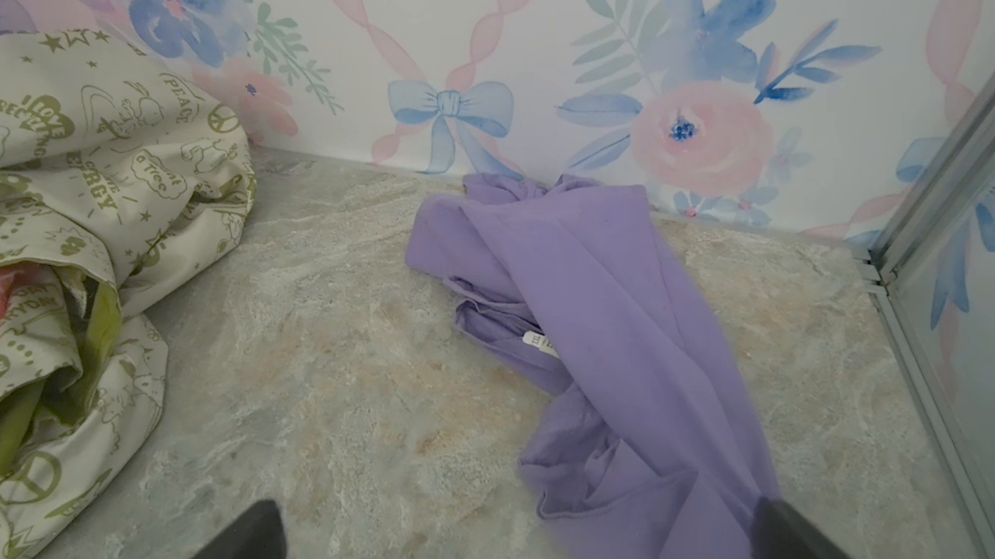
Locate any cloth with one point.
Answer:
x=614, y=339
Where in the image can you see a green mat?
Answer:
Not in view
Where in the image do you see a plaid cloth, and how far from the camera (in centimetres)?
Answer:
Not in view
